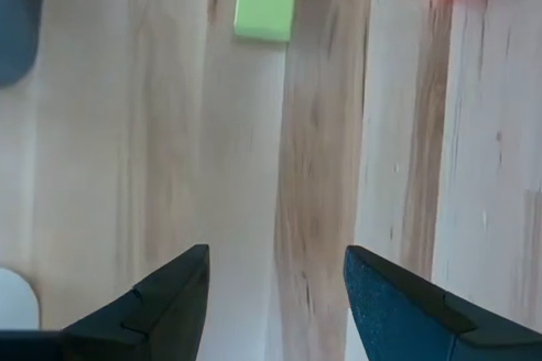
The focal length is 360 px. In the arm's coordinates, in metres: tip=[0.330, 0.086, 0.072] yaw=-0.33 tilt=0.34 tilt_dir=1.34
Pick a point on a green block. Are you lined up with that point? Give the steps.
Green block: at (256, 28)
Where the gripper would land: (275, 235)
Offset right in the picture ≈ -0.010 m
Offset up in the picture ≈ 0.106 m
Picture right, in the arm's axes = (cos(yaw), sin(yaw)) = (cos(-0.33), sin(-0.33)) = (0.946, -0.324)
Picture up, in the arm's axes = (-sin(yaw), cos(yaw)) = (0.324, 0.946)
Move = offset right * picture right + offset up * picture up = -0.010 * (0.946, -0.324) + 0.106 * (0.324, 0.946) = (0.025, 0.104) m
New position = tip + move = (0.330, 0.086) + (0.025, 0.104) = (0.355, 0.190) m
Length of the move = sqrt(0.025^2 + 0.104^2) = 0.107 m
Lined up (within 0.02 m)? 0.107 >= 0.02, so no
